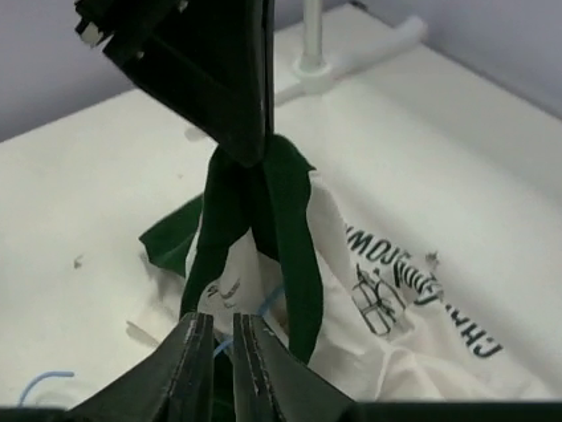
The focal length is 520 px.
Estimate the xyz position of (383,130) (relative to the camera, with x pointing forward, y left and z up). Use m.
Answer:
(0.661, -0.123, 0.096)

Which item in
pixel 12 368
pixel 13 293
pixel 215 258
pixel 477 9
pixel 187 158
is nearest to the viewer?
pixel 215 258

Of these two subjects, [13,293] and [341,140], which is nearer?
[13,293]

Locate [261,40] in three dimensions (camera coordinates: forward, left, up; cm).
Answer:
(22.4, 0.9, 7.1)

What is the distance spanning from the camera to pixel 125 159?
0.649 meters

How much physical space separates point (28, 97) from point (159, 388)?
0.748m

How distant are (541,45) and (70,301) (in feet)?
2.029

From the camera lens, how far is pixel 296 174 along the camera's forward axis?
0.261 m

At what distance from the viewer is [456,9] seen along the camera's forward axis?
0.765m

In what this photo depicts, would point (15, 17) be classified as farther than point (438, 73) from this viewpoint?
No

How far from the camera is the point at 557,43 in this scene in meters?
0.657

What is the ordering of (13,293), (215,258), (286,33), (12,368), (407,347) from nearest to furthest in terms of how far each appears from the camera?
(215,258) → (407,347) → (12,368) → (13,293) → (286,33)

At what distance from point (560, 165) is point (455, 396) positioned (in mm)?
338

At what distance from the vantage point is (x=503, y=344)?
1.459ft

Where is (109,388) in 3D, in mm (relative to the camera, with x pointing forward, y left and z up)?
(85, 29, -30)

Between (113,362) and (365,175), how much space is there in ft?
1.105

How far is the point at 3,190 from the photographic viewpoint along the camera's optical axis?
2.042 ft

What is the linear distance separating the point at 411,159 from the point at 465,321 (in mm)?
227

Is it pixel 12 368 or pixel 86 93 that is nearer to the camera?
pixel 12 368

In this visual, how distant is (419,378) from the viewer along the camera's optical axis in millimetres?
378

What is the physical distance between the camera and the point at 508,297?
477 millimetres

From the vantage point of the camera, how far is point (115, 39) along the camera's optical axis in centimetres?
20.8

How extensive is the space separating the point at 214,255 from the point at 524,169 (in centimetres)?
43.6
